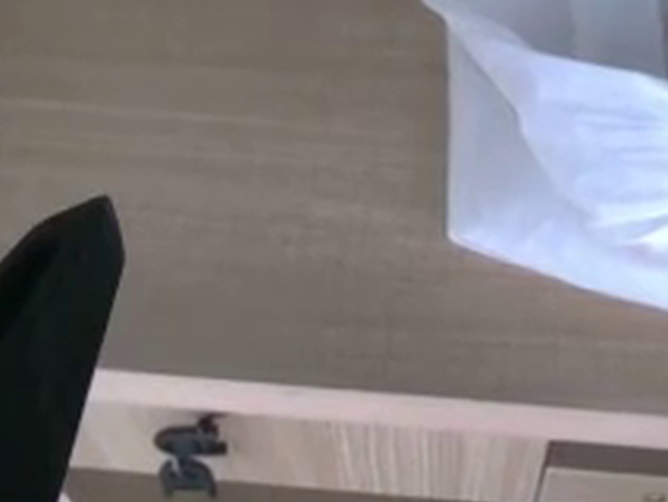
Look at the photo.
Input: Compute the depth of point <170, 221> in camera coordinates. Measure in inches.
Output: 17.1 in.
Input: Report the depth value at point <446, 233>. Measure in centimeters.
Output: 40.2 cm.
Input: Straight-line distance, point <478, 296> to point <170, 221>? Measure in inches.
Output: 5.1 in.
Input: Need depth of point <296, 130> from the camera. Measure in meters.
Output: 0.458 m.
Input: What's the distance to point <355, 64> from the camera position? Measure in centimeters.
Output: 47.9 cm.
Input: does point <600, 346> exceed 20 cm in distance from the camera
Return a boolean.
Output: True
